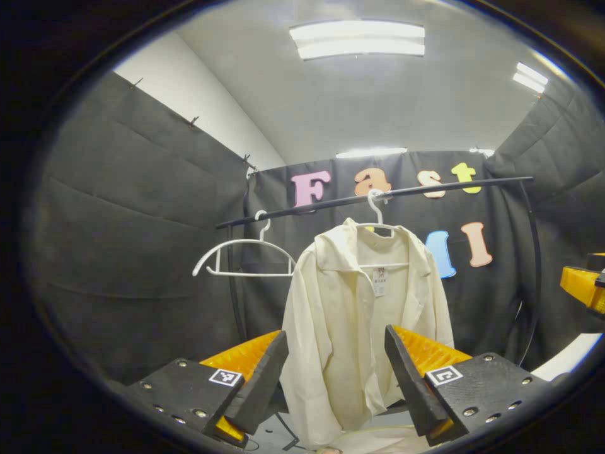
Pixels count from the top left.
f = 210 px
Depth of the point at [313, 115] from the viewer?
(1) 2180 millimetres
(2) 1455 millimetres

1

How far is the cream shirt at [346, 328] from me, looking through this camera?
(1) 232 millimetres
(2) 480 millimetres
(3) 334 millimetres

3

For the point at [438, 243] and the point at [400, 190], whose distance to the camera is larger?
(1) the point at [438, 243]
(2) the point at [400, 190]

1

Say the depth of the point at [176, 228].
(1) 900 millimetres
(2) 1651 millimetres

1

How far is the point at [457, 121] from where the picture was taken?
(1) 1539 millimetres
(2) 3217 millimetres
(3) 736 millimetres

1

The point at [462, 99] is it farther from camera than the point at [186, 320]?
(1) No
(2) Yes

2

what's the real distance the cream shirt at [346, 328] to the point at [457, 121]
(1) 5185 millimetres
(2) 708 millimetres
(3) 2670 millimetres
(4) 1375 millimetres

3

